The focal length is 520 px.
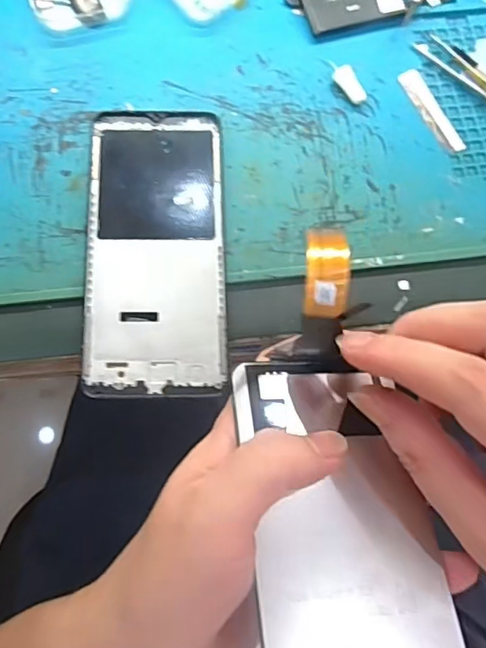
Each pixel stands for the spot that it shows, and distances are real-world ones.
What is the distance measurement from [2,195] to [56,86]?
2.98 inches

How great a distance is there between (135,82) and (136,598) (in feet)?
0.860

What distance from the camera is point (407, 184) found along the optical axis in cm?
30.7

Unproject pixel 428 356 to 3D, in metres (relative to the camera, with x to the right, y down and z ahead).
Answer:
(0.060, 0.009, 0.188)

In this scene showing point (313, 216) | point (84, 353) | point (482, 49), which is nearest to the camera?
point (84, 353)

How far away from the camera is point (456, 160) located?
12.39 inches

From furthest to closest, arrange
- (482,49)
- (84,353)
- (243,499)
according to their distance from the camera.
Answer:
(482,49) → (84,353) → (243,499)

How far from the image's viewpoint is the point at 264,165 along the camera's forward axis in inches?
11.70

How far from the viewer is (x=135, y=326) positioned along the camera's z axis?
0.875 feet

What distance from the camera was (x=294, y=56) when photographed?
0.311 meters

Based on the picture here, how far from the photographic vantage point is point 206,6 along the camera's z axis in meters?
0.304

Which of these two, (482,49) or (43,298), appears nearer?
(43,298)

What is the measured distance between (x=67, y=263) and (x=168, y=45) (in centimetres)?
15.2

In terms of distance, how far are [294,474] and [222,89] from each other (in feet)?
0.731

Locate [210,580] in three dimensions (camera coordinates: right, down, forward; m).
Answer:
(-0.013, 0.081, 0.183)

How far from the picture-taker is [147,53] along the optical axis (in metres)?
0.297

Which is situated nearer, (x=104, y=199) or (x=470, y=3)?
(x=104, y=199)

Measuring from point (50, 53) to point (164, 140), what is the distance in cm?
9.4

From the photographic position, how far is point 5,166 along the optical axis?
0.895 ft

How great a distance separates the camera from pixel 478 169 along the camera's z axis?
0.317 m

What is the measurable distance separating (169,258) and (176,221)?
2.1cm

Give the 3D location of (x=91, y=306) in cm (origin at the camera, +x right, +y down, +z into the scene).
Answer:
(-8.0, -1.0, 26.3)

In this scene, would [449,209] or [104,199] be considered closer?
[104,199]
